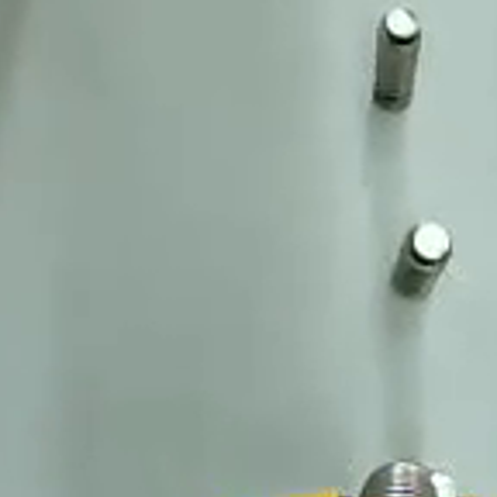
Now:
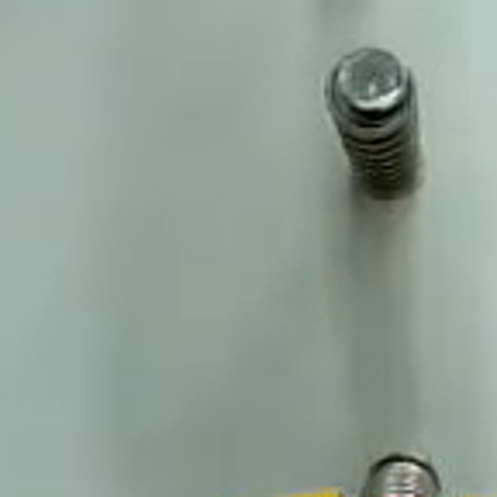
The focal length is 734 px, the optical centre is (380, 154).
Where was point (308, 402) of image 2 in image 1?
[360, 423]
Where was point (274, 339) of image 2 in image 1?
[339, 384]
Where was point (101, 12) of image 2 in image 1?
[214, 157]
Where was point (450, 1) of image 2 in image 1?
[453, 170]
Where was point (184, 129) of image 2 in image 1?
[278, 246]
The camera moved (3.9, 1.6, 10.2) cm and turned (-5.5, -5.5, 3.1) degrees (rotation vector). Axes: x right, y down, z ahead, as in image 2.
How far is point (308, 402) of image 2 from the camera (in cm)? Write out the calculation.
Match in image 1: (360, 423)
Lens distortion: too large to triangulate
Depth ~ 16.3 cm
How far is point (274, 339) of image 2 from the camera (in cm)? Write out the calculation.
Match in image 1: (339, 384)
Lens distortion: too large to triangulate
Depth ~ 16.7 cm
